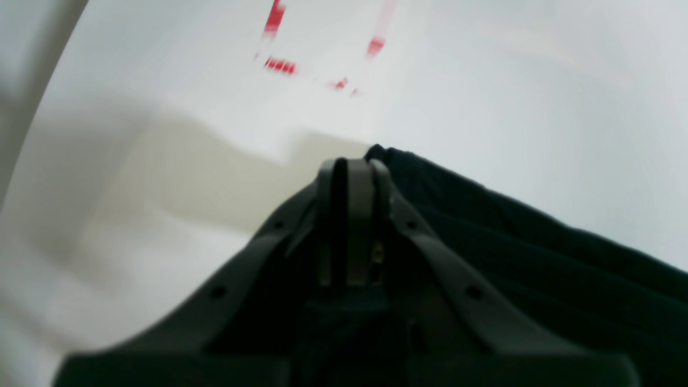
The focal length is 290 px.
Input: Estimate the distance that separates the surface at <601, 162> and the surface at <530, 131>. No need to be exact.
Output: 5 cm
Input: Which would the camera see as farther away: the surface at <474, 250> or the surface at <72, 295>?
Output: the surface at <72, 295>
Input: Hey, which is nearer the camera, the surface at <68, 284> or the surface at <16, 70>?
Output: the surface at <68, 284>
